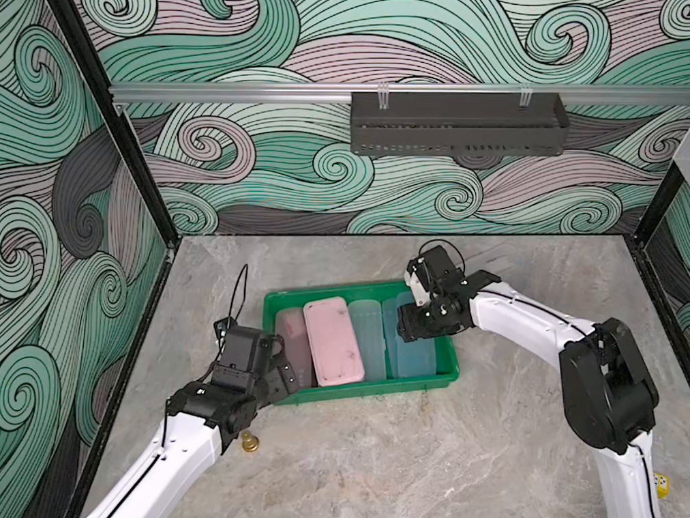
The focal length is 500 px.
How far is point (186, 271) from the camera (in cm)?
117.3
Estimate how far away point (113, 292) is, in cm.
102.8
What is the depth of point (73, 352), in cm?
89.3
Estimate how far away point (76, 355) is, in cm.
90.4
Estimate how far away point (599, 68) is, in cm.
95.2
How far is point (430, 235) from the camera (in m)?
1.249
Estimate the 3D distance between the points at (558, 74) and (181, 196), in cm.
87.8
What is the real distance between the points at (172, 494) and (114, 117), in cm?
80.4
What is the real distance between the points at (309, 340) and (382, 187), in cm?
41.5
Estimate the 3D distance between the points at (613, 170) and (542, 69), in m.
0.333
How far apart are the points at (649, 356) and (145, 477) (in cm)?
94.7
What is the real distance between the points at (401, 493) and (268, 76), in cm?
80.2
